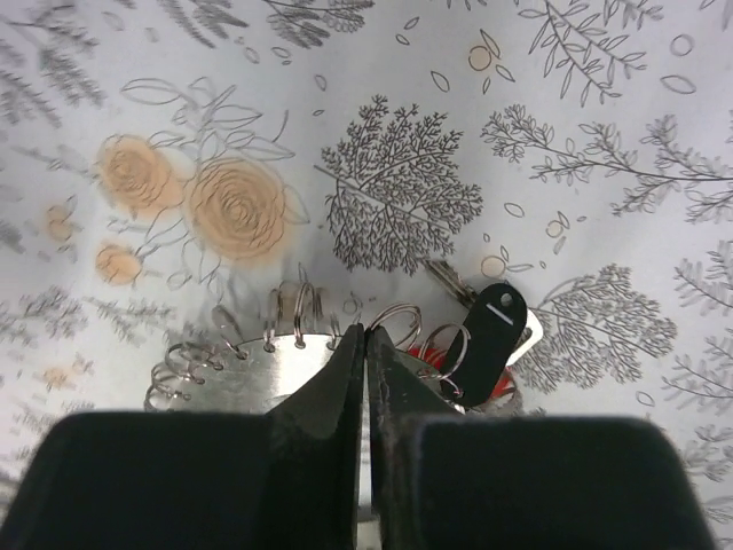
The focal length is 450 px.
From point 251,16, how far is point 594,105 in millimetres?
117

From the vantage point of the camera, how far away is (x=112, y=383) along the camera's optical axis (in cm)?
20.2

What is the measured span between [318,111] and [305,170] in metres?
0.021

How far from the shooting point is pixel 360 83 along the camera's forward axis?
0.150 metres

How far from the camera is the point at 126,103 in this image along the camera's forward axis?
158 millimetres

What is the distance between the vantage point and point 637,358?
177mm

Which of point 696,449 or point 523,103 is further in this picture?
point 696,449

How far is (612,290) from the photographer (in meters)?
0.168

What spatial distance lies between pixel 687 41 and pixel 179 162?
174mm

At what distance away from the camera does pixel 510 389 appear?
0.187m

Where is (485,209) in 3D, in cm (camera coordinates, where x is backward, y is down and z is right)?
(-16.1, -2.6, 4.1)

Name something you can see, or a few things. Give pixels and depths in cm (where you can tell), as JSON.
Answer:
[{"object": "keyring", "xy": [246, 376]}, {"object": "keys", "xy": [493, 332], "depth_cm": 16.9}]

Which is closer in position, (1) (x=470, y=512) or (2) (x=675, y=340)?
(1) (x=470, y=512)

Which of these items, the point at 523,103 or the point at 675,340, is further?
the point at 675,340

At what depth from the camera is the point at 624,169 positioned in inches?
6.01

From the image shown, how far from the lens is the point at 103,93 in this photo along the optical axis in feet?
0.516

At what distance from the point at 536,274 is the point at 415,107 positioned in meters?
0.076

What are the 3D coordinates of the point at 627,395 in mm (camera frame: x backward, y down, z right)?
(-184, 48, 106)
